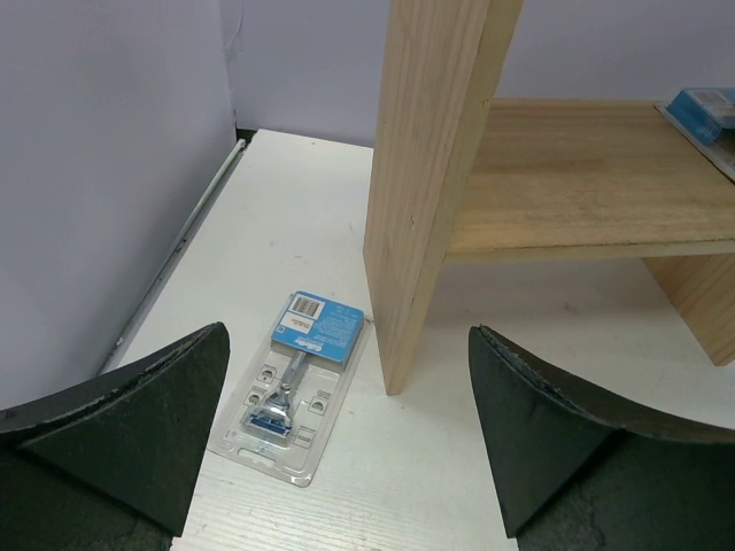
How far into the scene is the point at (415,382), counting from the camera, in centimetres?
Approx. 47.1 centimetres.
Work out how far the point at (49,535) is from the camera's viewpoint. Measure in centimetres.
Approx. 6.8 centimetres.
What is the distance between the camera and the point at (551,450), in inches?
Approx. 3.4 inches.
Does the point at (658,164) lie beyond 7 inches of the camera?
Yes.
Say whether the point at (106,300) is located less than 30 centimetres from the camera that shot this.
No.
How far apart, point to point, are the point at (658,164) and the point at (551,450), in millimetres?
Approx. 389 millimetres.
